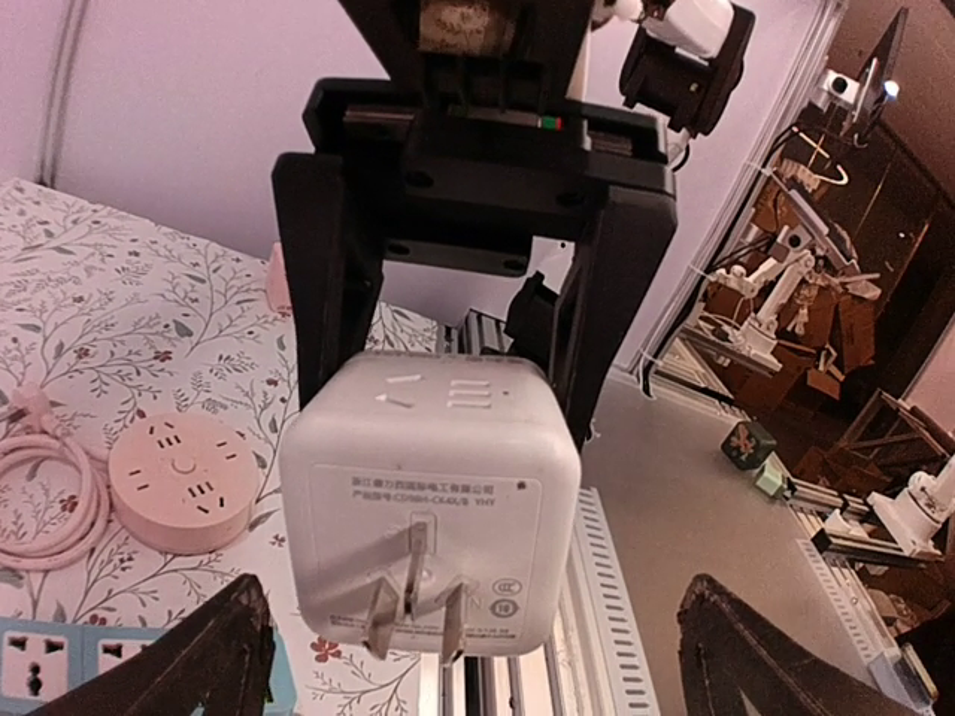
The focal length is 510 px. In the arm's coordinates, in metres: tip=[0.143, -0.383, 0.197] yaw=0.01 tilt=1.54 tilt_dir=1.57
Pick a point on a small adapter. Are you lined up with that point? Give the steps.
Small adapter: pixel (429, 466)
Spot straight below the gripper: (474, 613)
Offset right in the image ≈ -0.020 m
Offset up in the image ≈ 0.009 m
Image right, in the arm's axes = (cos(yaw), sin(yaw)) = (cos(0.01), sin(0.01)) = (1.000, 0.010)
Image up, in the arm's axes = (-sin(yaw), cos(yaw)) = (-0.010, 1.000)
Move = offset right · image right + offset up · image up = -0.020 · (1.000, 0.010) + 0.009 · (-0.010, 1.000) = (-0.020, 0.009) m
New position = tip + move = (0.143, -0.383) + (-0.020, 0.009) = (0.123, -0.374) m
Length of the move = √((-0.020)² + 0.009²) = 0.022 m
Lined up (within 0.02 m)? 0.022 ≥ 0.02, so no
